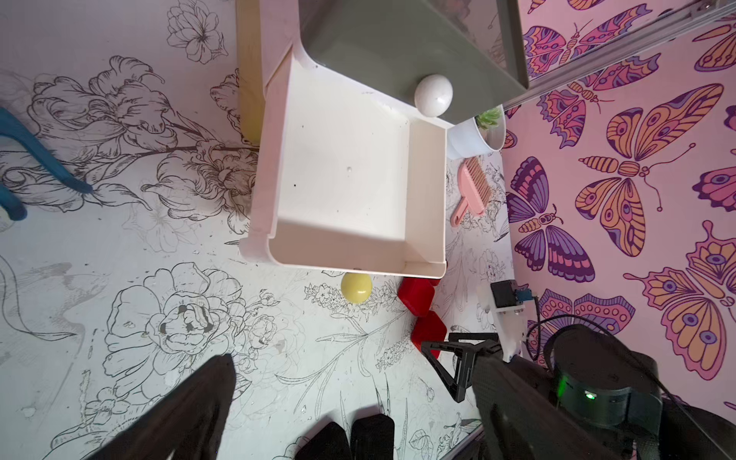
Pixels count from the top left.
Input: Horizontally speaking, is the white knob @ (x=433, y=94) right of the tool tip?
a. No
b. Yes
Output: b
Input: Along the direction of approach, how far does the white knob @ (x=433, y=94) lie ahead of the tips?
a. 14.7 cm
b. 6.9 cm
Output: a
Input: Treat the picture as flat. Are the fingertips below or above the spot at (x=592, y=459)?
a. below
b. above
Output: b
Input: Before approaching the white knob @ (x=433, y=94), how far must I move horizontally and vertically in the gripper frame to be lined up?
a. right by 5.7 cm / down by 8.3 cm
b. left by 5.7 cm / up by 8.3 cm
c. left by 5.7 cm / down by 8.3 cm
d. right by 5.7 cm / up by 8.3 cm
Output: d
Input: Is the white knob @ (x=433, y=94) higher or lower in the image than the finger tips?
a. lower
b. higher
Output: b
